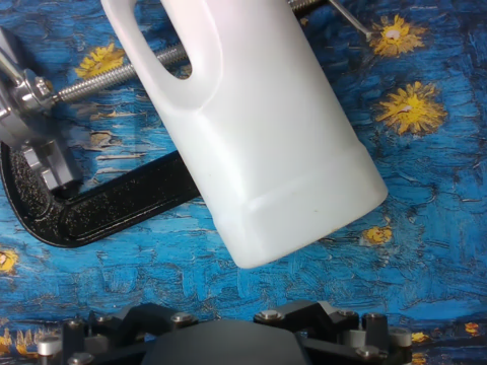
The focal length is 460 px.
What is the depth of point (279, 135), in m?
0.312
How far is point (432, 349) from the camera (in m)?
0.422
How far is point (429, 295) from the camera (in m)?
0.422
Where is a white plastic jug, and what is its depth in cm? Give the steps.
Pixel: (275, 155)
Opposite edges: (173, 139), (318, 64)
Apparent span = √((318 − 173)² + (139 − 64)²) = 163 px
True span ≈ 11.8 cm
Depth = focal length × true span ÷ apparent span = 460 × 11.8 ÷ 163 = 33.3 cm
